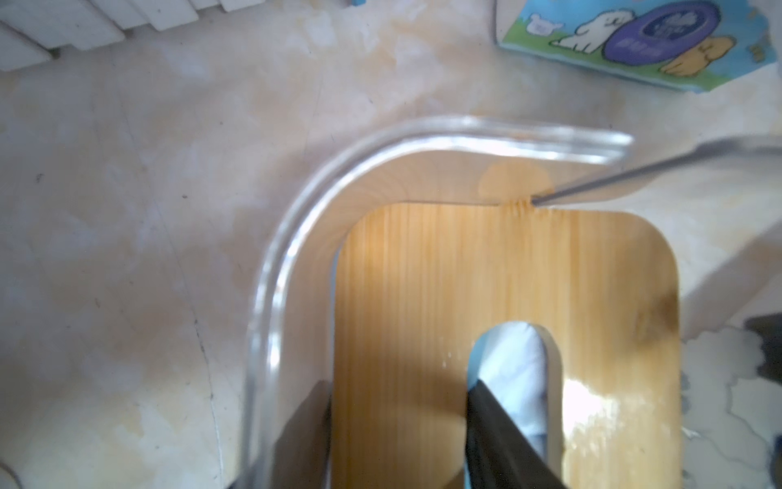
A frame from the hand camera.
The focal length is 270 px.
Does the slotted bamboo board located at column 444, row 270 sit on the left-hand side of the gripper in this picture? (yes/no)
no
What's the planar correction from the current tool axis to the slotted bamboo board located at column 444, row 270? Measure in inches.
Right by 0.6 inches and up by 1.7 inches.
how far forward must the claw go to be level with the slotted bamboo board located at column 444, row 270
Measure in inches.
Roughly 0.3 inches.
